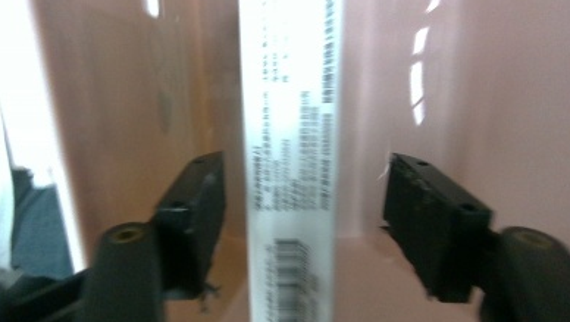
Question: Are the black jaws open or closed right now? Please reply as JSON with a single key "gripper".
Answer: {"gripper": "open"}

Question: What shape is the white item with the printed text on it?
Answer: Long and narrow

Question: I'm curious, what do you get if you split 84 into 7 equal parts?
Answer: 12 in each part

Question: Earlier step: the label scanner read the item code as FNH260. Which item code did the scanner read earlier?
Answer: FNH260

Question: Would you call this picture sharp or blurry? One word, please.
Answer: Blurry

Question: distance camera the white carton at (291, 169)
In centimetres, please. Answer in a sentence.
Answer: That's 8.2 centimeters.

